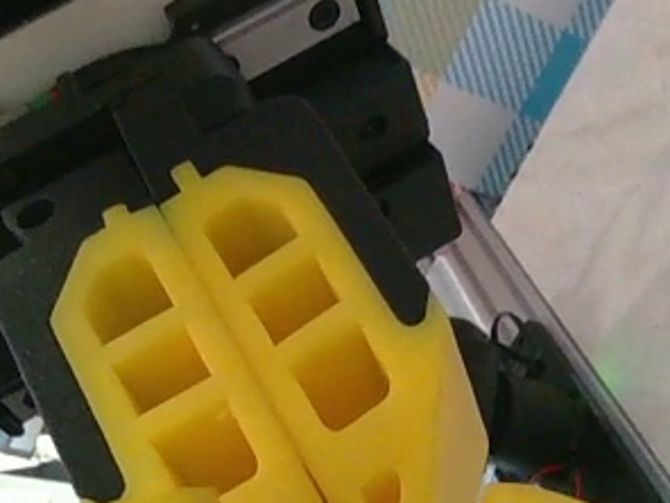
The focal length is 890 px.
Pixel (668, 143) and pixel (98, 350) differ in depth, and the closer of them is pixel (98, 350).
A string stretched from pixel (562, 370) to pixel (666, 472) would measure 118 millimetres.
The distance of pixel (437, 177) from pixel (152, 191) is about 68 millimetres.
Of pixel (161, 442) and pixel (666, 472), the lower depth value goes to pixel (161, 442).
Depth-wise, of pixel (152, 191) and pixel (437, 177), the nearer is pixel (152, 191).
